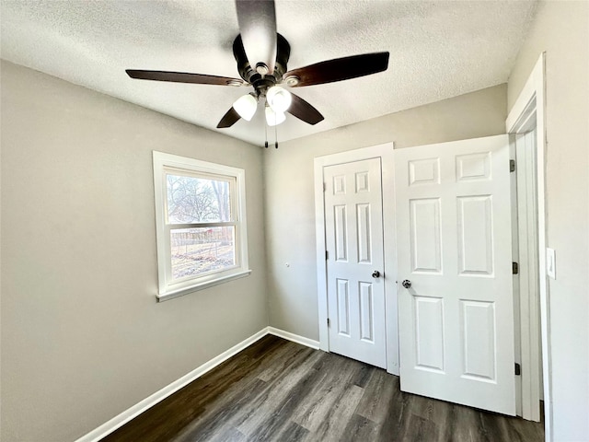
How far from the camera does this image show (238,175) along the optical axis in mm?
2619

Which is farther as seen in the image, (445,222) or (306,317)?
(306,317)

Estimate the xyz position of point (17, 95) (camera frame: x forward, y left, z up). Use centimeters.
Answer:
(128, 157, 71)

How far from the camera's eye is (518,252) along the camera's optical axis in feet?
5.08

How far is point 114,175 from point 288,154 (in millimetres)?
1694

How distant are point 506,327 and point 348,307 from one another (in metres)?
1.20

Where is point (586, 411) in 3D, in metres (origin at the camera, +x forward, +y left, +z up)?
(0.74, -0.95, -0.62)

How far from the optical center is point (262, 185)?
9.64 ft

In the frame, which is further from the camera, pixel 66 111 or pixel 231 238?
pixel 231 238

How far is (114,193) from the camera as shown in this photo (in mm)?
1654

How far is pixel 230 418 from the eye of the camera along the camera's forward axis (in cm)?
167

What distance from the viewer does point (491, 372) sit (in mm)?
1615

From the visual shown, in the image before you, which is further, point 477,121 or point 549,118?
point 477,121

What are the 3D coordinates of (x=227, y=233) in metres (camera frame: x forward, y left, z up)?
(2.57, 0.75, -0.14)

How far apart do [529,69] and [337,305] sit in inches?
86.8

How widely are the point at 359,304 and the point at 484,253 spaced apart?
1135 mm

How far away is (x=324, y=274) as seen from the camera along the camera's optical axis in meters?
2.46

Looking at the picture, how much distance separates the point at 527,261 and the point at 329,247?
150 cm

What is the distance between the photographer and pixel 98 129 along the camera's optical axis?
62.4 inches

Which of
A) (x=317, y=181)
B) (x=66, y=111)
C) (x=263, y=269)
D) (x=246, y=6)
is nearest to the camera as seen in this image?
(x=246, y=6)

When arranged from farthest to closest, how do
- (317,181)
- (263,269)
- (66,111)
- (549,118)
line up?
(263,269) > (317,181) > (66,111) > (549,118)

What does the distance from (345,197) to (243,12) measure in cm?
175

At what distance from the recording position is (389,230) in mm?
2068
